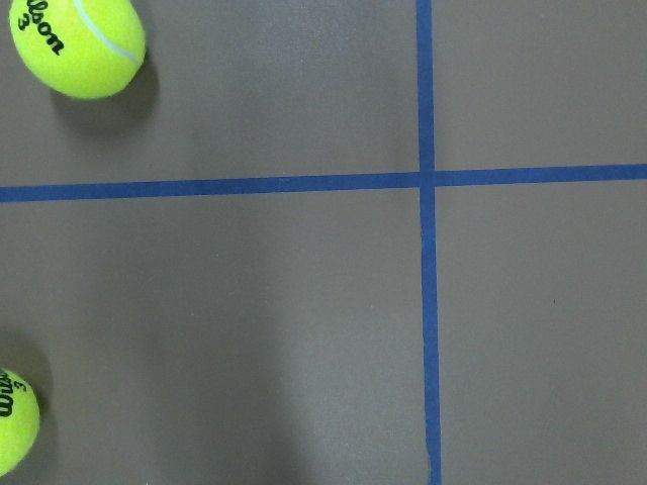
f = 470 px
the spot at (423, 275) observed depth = 31 cm
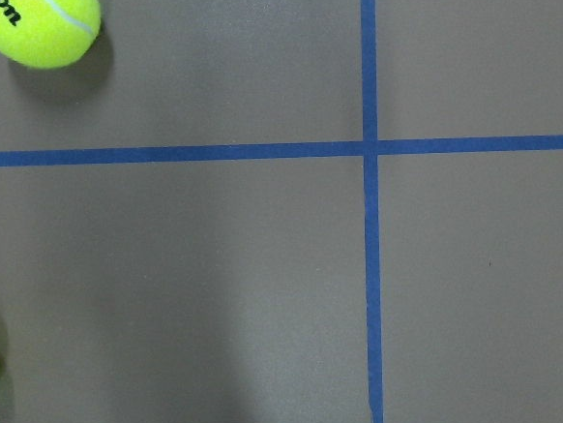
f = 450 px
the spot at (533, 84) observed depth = 31 cm
